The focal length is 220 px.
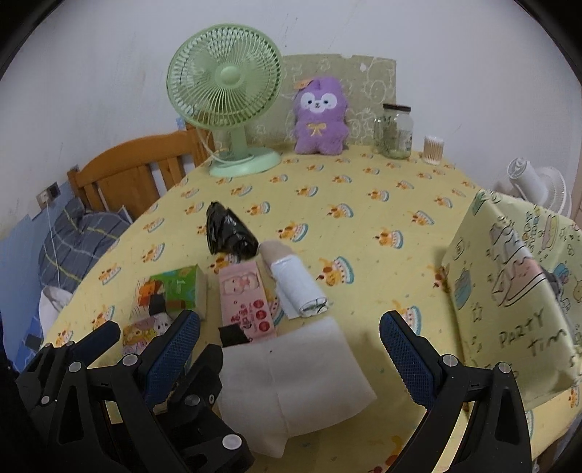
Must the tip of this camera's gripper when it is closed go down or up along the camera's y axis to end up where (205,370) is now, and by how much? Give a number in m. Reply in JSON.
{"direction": "down", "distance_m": 0.024}

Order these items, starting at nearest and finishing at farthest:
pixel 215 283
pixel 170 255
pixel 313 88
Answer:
pixel 215 283 → pixel 170 255 → pixel 313 88

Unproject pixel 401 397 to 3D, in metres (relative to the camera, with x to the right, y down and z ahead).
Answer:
(0.076, 0.101, 0.114)

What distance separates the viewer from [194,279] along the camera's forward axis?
0.186 meters

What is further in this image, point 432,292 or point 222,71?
point 222,71

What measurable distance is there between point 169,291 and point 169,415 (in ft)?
0.432

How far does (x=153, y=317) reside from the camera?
0.156 meters

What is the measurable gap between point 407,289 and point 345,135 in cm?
44.2

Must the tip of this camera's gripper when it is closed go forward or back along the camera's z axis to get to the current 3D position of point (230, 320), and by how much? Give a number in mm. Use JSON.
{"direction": "forward", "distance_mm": 39}

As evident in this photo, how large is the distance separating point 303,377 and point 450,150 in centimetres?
75.0

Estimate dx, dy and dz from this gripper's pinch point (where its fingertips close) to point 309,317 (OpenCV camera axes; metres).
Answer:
(0.015, 0.019, 0.047)

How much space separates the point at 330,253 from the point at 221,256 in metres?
0.121

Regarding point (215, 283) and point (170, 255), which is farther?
point (170, 255)

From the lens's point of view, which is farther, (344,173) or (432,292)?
(344,173)

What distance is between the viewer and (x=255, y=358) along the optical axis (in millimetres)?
132

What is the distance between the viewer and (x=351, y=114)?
1.740 feet

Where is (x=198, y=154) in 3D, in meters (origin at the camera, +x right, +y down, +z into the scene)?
(-0.290, -0.305, 0.633)

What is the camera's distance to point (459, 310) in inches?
5.59

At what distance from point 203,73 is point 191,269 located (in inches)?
13.03

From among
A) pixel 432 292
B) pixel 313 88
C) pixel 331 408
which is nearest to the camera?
pixel 331 408

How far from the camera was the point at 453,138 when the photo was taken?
49.1 cm

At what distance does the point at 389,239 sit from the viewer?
0.806 ft

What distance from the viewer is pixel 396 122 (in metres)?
0.429

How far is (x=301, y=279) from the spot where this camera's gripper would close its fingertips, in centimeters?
6.0

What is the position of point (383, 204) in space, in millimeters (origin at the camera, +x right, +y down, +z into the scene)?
(142, -67, 310)

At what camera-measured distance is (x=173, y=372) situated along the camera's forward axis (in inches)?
2.99

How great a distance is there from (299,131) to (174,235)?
39.3cm
